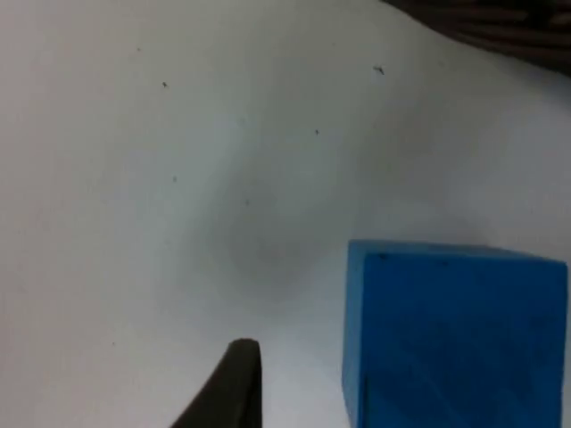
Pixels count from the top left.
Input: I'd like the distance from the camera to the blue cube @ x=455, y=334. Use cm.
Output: 13.4 cm.
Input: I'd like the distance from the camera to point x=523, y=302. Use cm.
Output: 13.4 cm.
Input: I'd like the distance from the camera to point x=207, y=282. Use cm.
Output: 18.8 cm.
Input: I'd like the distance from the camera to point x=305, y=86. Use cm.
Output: 18.7 cm.
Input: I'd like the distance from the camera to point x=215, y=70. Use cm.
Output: 18.8 cm.
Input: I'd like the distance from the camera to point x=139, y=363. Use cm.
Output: 18.9 cm.
